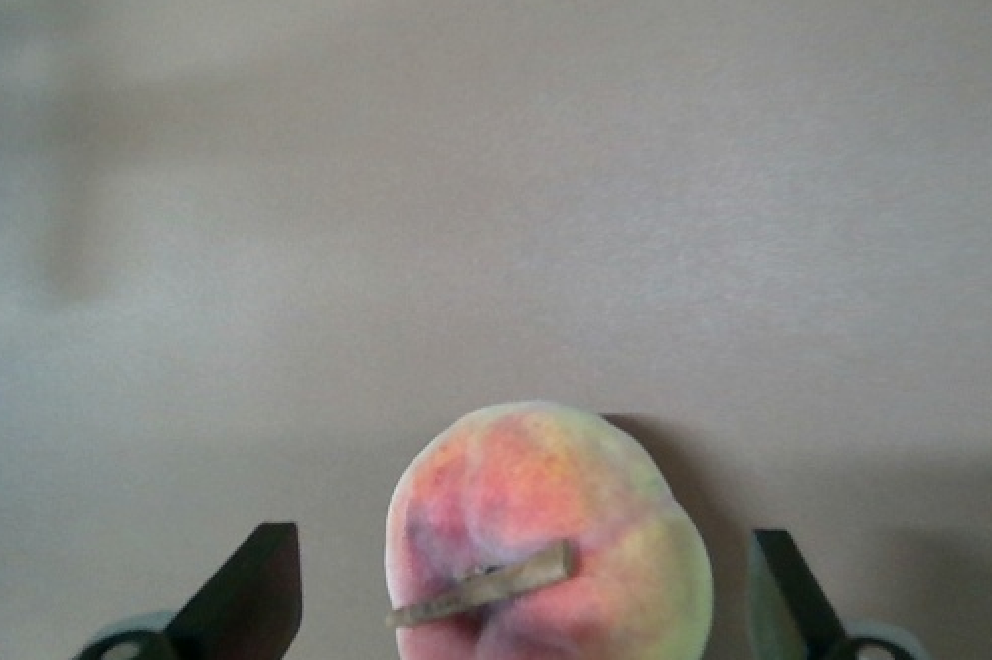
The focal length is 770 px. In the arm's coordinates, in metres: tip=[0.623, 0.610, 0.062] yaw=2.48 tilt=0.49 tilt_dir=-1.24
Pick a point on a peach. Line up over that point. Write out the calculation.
Peach: pixel (583, 659)
Going straight down, the gripper lands at: (543, 539)
Offset right in the picture ≈ 0.007 m
Offset up in the picture ≈ -0.026 m
Picture right, in the arm's axes = (cos(yaw), sin(yaw)) = (cos(2.48), sin(2.48)) = (-0.789, 0.614)
Picture up, in the arm's axes = (-sin(yaw), cos(yaw)) = (-0.614, -0.789)
Move = offset right * picture right + offset up * picture up = 0.007 * (-0.789, 0.614) + (-0.026) * (-0.614, -0.789) = (0.010, 0.025) m
Target = tip + move = (0.623, 0.610) + (0.010, 0.025) = (0.633, 0.635) m
Distance to move = sqrt(0.010^2 + 0.025^2) = 0.027 m
Already lined up (within 0.02 m)? 0.027 >= 0.02, so no
